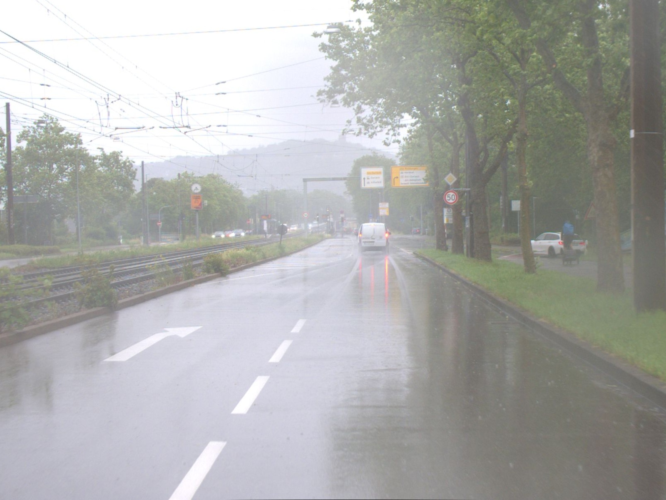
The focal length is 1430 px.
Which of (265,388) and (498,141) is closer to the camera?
(265,388)

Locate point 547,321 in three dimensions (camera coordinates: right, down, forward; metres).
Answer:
(3.17, 1.05, 21.09)

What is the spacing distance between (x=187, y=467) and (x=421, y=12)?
102 feet

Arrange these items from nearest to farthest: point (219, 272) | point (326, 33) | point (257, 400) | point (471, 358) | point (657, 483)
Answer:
point (657, 483), point (257, 400), point (219, 272), point (471, 358), point (326, 33)

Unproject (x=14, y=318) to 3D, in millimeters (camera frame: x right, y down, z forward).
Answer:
(-4150, 893, 18607)

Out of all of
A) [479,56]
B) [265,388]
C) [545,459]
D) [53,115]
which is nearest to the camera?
[545,459]

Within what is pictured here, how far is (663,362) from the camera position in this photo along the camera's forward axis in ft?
43.8

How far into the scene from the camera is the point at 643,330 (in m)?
16.9

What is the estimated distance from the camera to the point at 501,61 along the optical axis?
155 feet

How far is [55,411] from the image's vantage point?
61.9 feet

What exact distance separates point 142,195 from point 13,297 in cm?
216

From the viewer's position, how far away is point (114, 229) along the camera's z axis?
18858 millimetres

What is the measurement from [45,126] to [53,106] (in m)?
0.29

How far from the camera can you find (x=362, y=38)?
63.3 metres

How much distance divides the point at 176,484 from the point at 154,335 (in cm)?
1073

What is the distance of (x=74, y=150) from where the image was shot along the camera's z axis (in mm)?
18868

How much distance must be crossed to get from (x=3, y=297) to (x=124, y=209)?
6.39 feet

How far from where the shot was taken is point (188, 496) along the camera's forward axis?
7962 mm

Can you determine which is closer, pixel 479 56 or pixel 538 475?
pixel 538 475

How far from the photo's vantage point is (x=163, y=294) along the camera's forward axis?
29.6 m

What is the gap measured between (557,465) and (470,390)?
5119 centimetres

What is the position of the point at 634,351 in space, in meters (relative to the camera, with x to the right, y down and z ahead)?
(3.13, 1.04, 14.74)
